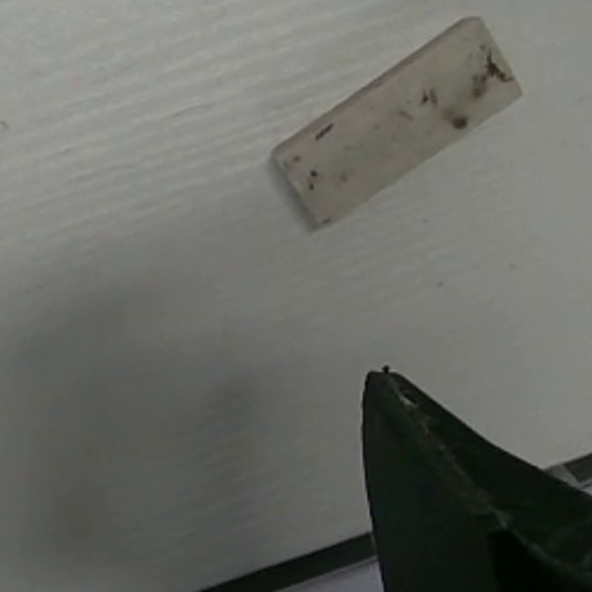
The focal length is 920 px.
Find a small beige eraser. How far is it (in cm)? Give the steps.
Position in the image: (457, 80)
Edge pixels: (296, 191), (499, 53)
Size in pixels = √((499 − 296)² + (191 − 53)²) = 245 px
True size ≈ 5.4 cm
Depth = focal length × true size / size in pixels = 920 × 5.4 / 245 = 20.3 cm
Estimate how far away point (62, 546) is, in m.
0.242
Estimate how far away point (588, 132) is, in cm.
21.9
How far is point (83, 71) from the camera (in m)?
0.207
